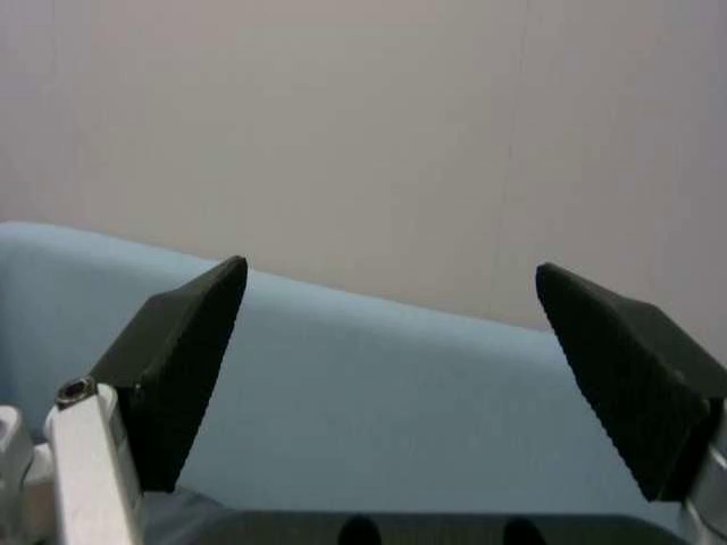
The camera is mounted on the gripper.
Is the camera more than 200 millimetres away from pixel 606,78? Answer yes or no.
yes
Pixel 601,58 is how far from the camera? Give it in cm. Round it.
40 centimetres
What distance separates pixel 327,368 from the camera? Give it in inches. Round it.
15 inches
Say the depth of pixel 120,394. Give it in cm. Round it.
7 centimetres
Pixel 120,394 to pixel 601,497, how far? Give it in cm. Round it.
37 centimetres
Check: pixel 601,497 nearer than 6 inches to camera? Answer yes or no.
no
